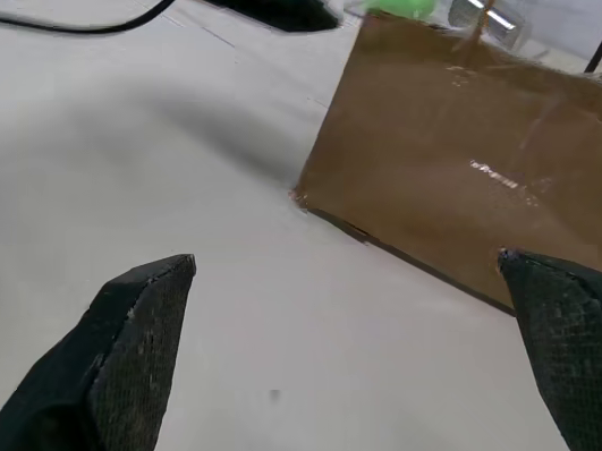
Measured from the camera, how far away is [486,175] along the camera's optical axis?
0.813 feet

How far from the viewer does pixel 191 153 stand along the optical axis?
0.32 metres

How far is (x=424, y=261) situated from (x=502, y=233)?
47 mm

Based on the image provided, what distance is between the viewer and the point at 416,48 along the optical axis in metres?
0.25

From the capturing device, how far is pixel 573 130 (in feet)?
0.74

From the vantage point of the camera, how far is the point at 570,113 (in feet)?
0.74

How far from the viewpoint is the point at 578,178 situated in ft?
0.75

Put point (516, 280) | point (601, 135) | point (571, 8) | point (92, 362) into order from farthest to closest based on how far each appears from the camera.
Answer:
point (571, 8)
point (601, 135)
point (516, 280)
point (92, 362)

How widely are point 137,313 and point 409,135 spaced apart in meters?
0.22

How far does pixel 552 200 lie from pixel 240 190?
18.7 centimetres

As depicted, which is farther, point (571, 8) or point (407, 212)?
point (571, 8)

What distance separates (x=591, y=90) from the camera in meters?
0.22

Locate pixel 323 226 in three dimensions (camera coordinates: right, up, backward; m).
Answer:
(0.015, 0.000, -0.289)

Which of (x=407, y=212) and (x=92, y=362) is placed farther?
(x=407, y=212)

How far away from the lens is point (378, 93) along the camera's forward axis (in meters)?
0.26

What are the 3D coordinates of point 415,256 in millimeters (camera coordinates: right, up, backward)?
(70, -19, -272)

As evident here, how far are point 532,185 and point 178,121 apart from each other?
255 mm

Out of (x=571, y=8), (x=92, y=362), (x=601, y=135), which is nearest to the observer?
(x=92, y=362)

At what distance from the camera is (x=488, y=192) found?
9.78 inches

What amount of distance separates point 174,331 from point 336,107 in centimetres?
21.4

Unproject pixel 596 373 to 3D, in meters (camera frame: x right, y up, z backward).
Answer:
(0.046, -0.023, -0.068)

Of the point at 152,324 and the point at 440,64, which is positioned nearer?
the point at 152,324

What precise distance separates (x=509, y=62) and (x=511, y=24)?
1.224 feet
